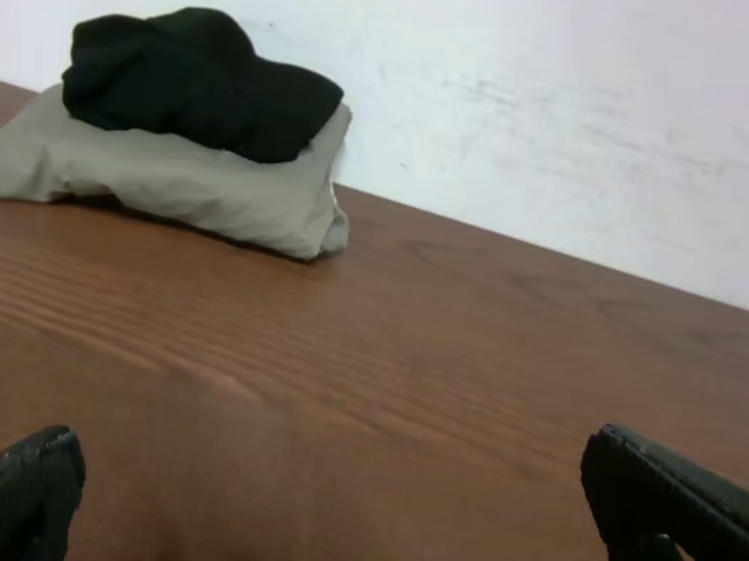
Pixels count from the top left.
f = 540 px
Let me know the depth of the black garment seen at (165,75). 0.431 m
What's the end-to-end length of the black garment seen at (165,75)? 0.228 m
